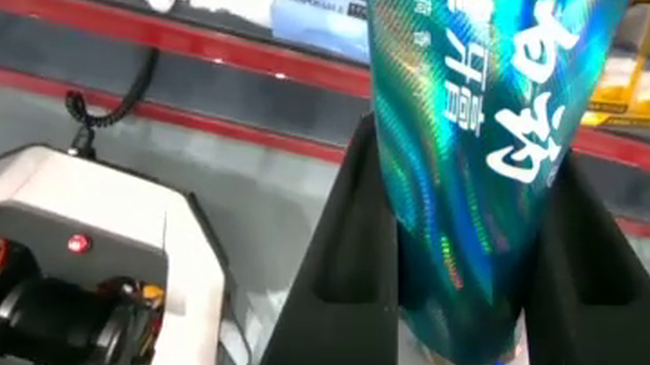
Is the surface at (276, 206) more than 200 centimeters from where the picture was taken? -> no
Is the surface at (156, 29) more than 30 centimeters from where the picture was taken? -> yes
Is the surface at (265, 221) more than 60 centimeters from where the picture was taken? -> yes
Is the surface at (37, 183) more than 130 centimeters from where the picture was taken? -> no
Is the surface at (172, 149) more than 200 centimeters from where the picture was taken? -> no
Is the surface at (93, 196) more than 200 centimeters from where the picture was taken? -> no
